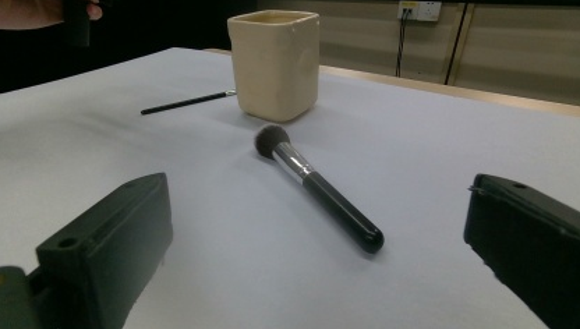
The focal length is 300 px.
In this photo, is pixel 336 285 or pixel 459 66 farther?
pixel 459 66

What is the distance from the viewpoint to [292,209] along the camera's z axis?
23.4 cm

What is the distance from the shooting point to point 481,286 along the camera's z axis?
6.91 inches

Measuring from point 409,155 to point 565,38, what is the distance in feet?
4.334

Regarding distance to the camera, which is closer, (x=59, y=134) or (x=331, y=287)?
(x=331, y=287)

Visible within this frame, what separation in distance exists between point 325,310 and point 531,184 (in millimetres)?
207

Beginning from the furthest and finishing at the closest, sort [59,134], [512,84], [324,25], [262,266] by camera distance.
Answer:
[324,25], [512,84], [59,134], [262,266]

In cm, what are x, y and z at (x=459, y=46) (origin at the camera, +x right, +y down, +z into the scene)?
(73.9, -51.5, 131.0)

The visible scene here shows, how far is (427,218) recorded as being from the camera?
222 millimetres

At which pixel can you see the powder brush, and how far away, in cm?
(315, 186), 23.5 cm

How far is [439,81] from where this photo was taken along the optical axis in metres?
1.417

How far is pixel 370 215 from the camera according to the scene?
22.6 centimetres

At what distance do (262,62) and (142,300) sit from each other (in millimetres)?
240

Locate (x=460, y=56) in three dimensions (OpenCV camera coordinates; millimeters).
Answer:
(755, -478, 1328)

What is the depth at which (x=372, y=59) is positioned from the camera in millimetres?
1515

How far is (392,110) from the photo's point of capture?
372 millimetres

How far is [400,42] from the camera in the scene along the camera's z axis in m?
1.409

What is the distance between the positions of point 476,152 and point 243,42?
25.8cm
